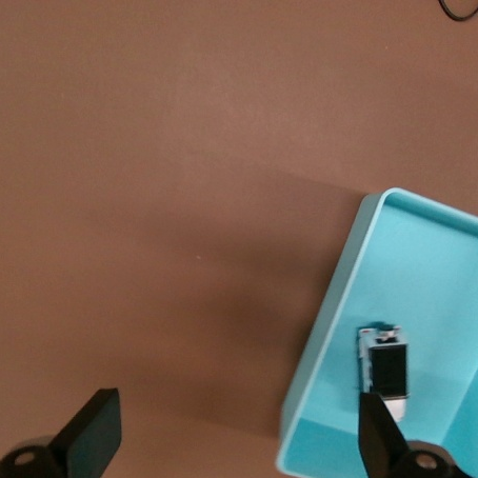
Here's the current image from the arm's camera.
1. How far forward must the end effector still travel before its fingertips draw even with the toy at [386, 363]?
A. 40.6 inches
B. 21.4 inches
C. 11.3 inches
C. 11.3 inches
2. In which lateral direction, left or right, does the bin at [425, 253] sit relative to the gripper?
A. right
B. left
A. right
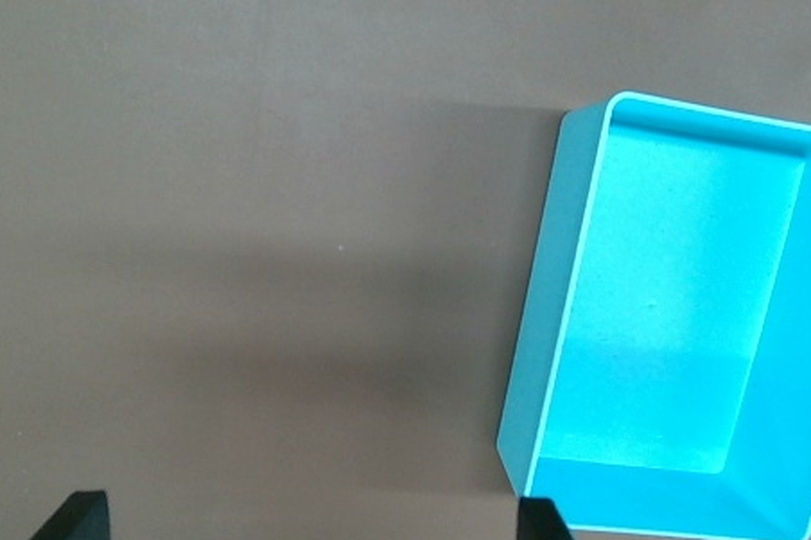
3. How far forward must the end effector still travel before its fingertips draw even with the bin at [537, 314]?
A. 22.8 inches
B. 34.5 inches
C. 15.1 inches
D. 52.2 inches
C. 15.1 inches
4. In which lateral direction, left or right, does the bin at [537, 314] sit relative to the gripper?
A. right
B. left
A. right
